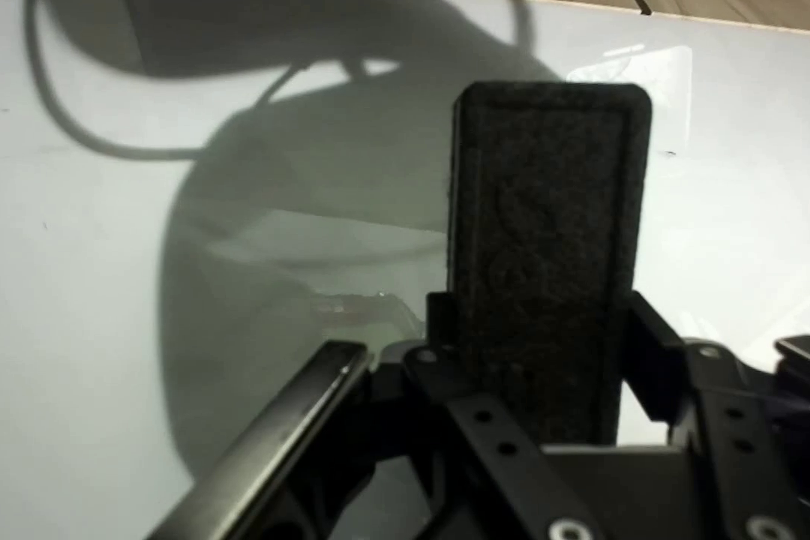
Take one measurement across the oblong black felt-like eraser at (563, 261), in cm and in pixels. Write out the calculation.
True size: about 5.5 cm
Opposite edges: (448, 255), (633, 266)
Size in the image = sqrt((633 - 448)^2 + (266 - 255)^2) = 185 px
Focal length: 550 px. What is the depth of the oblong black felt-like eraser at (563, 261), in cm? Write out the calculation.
Depth = focal length * true size / size in the image = 550 * 5.5 / 185 = 16.4 cm
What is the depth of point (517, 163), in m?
0.162
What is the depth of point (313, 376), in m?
0.113
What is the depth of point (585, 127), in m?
0.160
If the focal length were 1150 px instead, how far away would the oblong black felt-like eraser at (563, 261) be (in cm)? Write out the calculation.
Depth = focal length * true size / size in the image = 1150 * 5.5 / 185 = 34.2 cm
